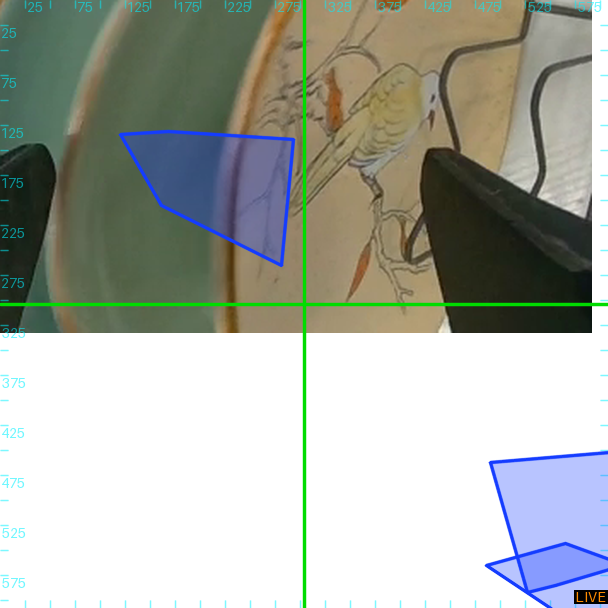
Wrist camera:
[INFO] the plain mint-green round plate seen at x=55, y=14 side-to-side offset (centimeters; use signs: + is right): -5
